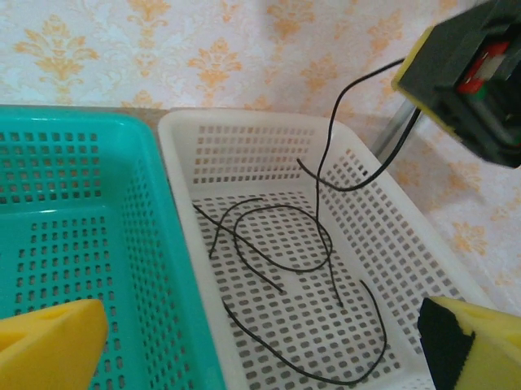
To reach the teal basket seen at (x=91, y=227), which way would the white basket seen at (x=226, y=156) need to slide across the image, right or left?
left
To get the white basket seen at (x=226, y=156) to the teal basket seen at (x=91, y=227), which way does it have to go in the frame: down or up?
down
